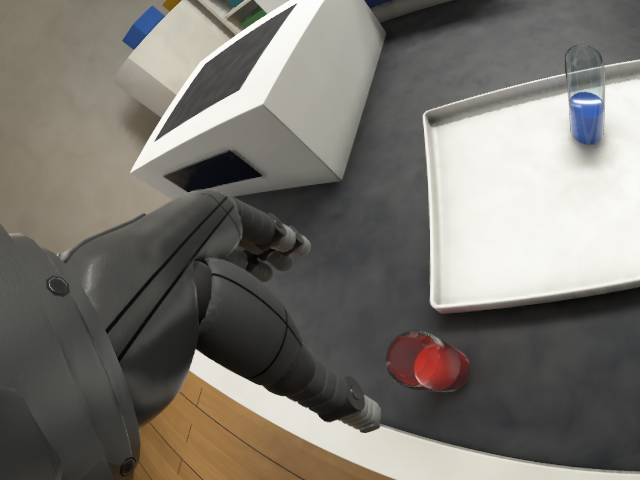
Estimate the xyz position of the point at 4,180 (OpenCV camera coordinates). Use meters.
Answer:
(-2.811, -0.530, 1.888)

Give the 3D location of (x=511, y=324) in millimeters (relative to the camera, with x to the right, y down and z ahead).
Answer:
(183, 81, 266)

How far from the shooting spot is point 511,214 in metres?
0.306

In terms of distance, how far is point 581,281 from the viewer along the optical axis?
0.764ft

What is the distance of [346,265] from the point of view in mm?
420

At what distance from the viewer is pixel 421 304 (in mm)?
334

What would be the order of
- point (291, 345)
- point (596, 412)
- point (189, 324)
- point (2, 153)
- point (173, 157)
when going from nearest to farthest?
point (189, 324), point (291, 345), point (596, 412), point (173, 157), point (2, 153)

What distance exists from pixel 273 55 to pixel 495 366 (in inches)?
19.78

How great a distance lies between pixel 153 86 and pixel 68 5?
1.747 m

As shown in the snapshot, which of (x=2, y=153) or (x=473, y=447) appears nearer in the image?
(x=473, y=447)

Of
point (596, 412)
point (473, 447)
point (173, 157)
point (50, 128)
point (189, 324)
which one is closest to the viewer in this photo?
point (189, 324)

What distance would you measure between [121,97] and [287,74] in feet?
10.978

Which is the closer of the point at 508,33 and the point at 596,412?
the point at 596,412

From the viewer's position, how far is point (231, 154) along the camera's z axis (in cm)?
49.9

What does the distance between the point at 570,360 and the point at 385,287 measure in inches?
8.67

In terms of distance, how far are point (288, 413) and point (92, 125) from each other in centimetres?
338.5

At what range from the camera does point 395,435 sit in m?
0.275

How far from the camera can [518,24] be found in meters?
0.406

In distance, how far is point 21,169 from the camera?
2.014 metres

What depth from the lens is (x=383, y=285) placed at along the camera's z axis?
374 mm

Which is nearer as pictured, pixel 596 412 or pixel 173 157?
pixel 596 412

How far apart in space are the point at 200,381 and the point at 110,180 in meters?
2.210

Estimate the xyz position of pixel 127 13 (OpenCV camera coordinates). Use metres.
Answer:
(-2.182, -2.567, 2.596)
